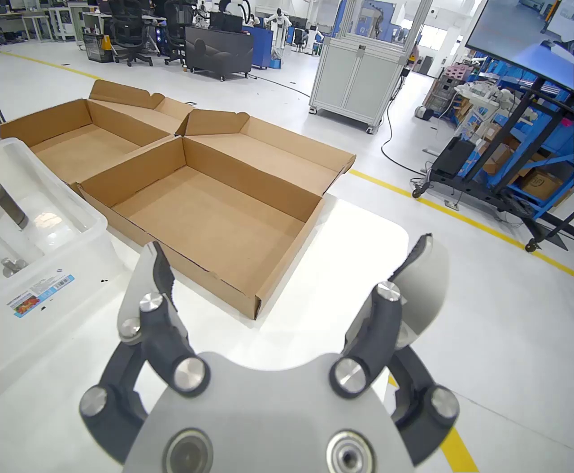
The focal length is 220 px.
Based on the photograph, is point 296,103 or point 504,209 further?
point 296,103

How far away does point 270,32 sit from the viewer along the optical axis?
3.356 meters

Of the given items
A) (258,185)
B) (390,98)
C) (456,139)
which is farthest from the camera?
(390,98)

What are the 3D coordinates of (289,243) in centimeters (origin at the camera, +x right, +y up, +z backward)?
(1.5, -3.2, -37.0)

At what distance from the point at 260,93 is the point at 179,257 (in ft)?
10.425

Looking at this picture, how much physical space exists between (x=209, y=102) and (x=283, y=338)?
2.703 meters

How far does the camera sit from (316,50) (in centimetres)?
502.8

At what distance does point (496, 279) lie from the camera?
1138 mm

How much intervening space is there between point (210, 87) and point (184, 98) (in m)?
0.598

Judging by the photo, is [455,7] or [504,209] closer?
[504,209]

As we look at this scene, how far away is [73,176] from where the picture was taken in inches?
15.75

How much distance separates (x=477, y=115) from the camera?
164.2 cm

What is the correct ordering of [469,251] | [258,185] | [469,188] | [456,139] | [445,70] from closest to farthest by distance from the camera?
[258,185], [469,251], [456,139], [469,188], [445,70]

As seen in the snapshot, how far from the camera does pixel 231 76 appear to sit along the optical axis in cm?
328.1

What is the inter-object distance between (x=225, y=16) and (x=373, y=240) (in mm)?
3663

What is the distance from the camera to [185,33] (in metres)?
2.796

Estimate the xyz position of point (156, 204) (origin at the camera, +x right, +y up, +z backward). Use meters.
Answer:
(-0.225, 0.038, -0.386)

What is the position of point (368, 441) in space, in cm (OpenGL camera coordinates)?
(2.0, -4.9, -4.4)

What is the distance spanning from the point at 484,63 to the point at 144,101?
4130 mm

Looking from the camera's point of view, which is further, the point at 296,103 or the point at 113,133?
the point at 296,103

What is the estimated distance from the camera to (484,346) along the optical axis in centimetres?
86.0

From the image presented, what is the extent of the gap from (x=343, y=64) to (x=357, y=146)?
820mm

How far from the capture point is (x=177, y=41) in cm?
313.1
